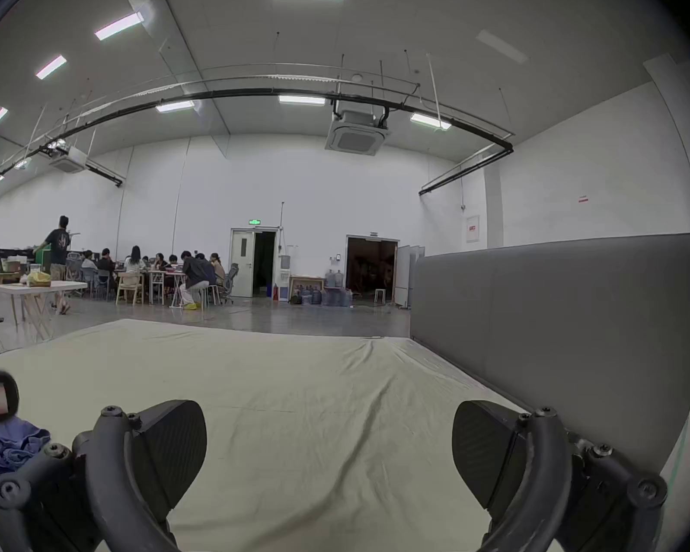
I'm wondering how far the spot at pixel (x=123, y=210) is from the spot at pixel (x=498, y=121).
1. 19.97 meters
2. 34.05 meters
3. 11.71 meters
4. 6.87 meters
3. 11.71 meters
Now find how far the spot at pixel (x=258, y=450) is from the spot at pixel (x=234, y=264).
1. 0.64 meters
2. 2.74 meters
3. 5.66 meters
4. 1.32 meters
3. 5.66 meters
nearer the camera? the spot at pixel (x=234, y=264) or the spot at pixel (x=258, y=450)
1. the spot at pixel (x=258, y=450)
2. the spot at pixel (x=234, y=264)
1. the spot at pixel (x=258, y=450)
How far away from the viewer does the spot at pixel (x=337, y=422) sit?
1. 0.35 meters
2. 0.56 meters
2. 0.56 meters
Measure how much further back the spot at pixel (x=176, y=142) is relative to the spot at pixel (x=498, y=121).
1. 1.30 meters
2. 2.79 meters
1. 1.30 meters
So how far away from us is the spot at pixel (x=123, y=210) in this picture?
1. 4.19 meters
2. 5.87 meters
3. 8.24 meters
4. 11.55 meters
2. 5.87 meters
